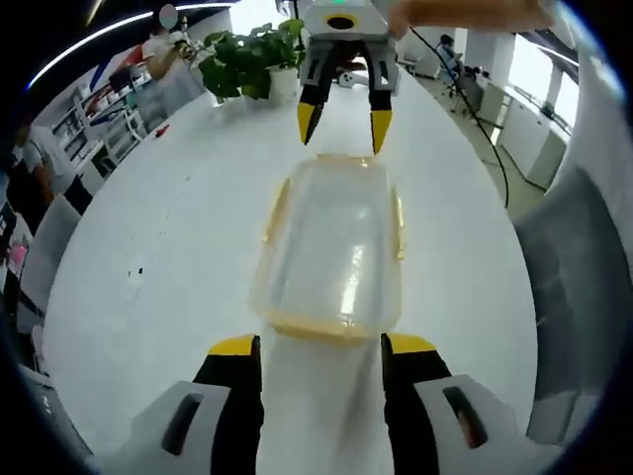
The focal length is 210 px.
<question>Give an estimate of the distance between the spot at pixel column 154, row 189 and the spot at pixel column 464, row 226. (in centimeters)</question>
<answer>60.1</answer>
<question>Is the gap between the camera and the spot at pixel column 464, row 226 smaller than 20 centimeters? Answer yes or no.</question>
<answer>No</answer>
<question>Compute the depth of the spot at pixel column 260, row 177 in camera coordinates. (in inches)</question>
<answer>13.0</answer>
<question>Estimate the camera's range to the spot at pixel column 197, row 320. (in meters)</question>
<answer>0.203</answer>
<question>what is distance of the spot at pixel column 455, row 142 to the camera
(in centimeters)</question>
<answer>38.2</answer>
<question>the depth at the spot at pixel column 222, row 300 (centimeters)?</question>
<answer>21.7</answer>
